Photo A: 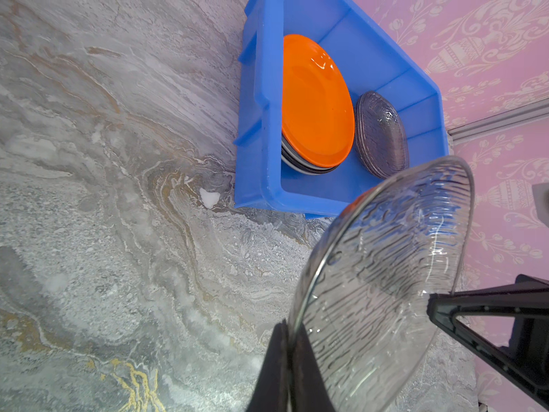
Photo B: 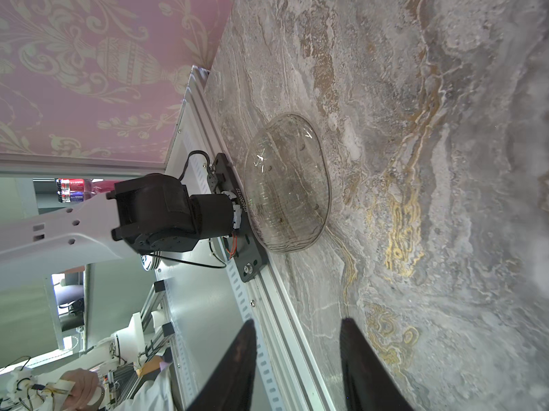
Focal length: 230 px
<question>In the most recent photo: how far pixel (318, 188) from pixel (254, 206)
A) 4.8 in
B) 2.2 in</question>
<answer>A)</answer>
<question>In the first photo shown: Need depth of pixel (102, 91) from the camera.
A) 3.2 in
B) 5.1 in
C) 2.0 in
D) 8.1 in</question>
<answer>D)</answer>
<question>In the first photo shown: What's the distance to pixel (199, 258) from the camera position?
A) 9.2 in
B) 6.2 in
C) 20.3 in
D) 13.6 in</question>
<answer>A)</answer>
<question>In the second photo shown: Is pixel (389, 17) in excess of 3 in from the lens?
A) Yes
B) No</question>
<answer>A)</answer>
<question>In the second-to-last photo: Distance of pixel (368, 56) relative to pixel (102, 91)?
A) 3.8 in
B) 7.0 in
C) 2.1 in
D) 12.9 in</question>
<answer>D)</answer>
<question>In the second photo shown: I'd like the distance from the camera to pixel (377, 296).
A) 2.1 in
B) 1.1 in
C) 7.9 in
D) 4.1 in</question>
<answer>C)</answer>
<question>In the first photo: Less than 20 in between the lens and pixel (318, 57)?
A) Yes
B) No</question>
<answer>A)</answer>
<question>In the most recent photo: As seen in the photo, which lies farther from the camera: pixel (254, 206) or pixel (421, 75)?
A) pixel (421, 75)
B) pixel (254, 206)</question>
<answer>B)</answer>
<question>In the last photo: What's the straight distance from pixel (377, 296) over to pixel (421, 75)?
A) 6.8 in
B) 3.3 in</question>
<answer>A)</answer>
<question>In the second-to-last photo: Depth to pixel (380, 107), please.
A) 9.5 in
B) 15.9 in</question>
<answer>B)</answer>
